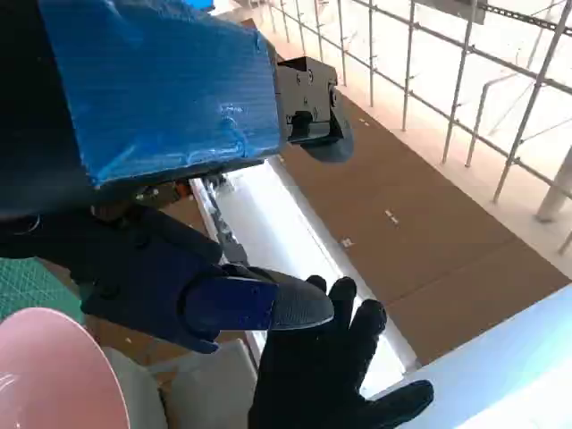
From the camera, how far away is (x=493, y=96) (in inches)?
102.37

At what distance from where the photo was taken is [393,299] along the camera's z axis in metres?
1.89

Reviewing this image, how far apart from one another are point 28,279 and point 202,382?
1162 millimetres

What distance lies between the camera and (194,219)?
2.39 m

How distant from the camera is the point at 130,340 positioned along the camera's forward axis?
1.80 meters

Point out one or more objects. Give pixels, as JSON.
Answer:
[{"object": "glove", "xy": [332, 376]}]

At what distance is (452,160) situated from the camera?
2869 millimetres

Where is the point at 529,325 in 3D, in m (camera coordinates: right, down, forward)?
(0.663, 0.296, 0.940)

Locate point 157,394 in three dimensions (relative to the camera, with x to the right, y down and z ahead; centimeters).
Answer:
(-51.0, 71.4, 139.5)

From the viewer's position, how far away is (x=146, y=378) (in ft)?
4.40

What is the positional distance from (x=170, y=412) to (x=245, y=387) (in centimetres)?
31.6

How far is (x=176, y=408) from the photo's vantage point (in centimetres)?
141.3

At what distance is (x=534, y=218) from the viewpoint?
7.574 feet
